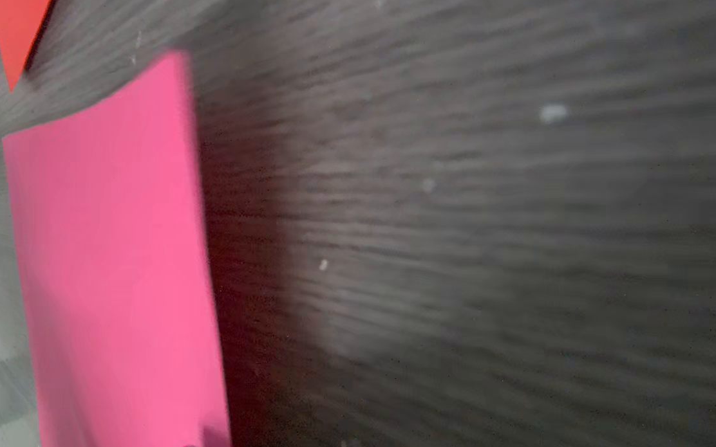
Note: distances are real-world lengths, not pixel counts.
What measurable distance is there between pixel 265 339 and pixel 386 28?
60mm

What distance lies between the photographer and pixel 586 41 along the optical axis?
0.054m

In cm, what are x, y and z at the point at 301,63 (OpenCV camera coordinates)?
(-1.0, -2.5, 7.3)

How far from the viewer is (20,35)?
147 millimetres

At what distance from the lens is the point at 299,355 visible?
0.282ft

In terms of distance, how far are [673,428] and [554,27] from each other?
0.041 metres

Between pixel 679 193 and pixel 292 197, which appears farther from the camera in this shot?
pixel 292 197

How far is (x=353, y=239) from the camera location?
7.4 cm

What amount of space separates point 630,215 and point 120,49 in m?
0.114

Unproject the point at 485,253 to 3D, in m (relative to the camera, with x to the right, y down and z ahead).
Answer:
(0.015, 0.004, 0.063)

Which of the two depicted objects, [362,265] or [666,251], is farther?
[362,265]

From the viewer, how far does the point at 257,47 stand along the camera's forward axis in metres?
0.078

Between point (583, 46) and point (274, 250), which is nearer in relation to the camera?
point (583, 46)

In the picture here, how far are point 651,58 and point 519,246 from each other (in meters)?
0.022

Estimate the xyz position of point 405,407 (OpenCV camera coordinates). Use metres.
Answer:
(0.007, 0.027, 0.074)

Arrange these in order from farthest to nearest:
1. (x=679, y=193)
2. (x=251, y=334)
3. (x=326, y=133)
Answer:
(x=251, y=334) → (x=326, y=133) → (x=679, y=193)

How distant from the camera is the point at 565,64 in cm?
5.5

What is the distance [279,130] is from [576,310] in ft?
0.164

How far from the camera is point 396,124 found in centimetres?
6.7

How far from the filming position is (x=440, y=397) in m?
0.070

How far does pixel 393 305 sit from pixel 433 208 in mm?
16

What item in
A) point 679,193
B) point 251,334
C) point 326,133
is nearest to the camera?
point 679,193

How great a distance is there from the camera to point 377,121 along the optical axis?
0.223 feet
